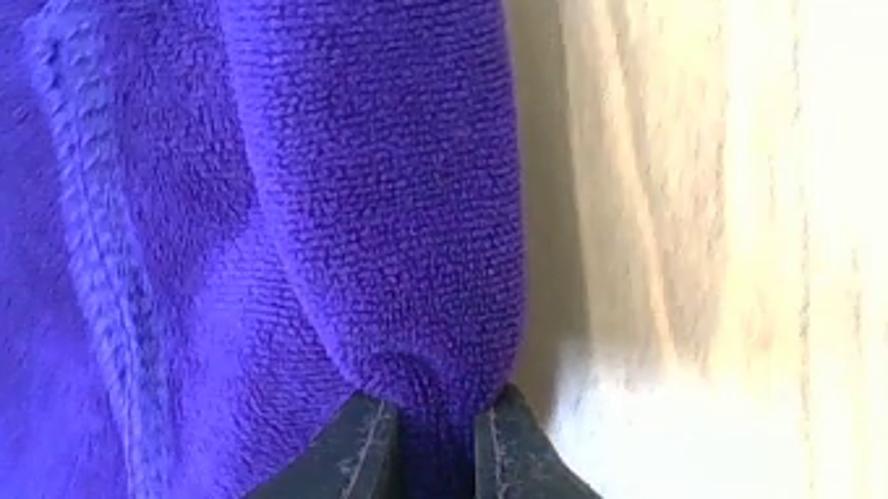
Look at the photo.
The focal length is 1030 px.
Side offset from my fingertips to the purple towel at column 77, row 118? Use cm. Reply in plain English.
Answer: Close to 5.8 cm left.
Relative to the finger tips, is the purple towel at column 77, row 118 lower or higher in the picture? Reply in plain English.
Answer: In the picture, the purple towel at column 77, row 118 appears higher than the finger tips.
